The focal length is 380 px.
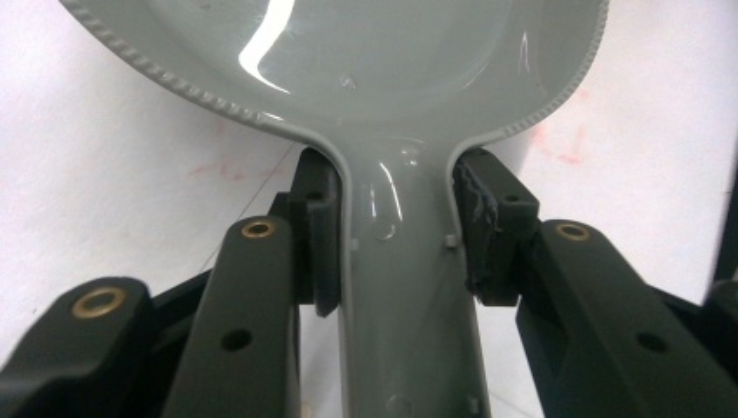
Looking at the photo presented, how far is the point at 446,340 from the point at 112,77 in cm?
16.3

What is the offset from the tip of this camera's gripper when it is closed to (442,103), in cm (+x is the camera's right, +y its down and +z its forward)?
(1.9, -2.9, 1.3)

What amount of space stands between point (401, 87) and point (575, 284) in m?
0.081

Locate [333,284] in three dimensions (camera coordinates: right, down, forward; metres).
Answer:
(-0.008, 0.016, 0.081)

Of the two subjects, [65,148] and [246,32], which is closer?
[246,32]

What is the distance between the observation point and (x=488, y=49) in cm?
13.0

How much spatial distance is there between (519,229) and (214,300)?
58 millimetres

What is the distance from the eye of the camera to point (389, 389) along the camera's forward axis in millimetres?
76

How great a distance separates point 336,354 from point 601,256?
0.100m

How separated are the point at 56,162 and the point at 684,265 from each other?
0.899 feet

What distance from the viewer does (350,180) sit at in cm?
9.0

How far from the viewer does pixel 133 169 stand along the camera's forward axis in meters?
0.144

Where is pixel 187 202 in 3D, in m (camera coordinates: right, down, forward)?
(-0.070, -0.002, 0.145)

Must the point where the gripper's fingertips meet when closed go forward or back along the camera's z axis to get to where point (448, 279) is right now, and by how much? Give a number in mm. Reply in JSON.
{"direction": "back", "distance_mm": 21}

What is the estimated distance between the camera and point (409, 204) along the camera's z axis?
92 millimetres

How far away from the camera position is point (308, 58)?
112mm

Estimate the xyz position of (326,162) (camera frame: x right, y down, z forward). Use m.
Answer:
(-0.011, -0.011, 0.093)

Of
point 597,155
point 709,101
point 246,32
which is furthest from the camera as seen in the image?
point 709,101

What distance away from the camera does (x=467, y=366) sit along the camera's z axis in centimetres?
7.8

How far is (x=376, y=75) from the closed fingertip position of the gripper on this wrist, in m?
0.038

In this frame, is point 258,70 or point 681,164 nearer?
point 258,70

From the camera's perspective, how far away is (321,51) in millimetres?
114

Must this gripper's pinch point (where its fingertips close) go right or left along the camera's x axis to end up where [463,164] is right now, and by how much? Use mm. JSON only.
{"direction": "right", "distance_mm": 18}

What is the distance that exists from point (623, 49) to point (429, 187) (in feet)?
0.646

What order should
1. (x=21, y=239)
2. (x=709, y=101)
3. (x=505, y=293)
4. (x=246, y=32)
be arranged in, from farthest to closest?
(x=709, y=101) > (x=21, y=239) > (x=246, y=32) > (x=505, y=293)

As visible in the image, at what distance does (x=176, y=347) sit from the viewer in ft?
0.203
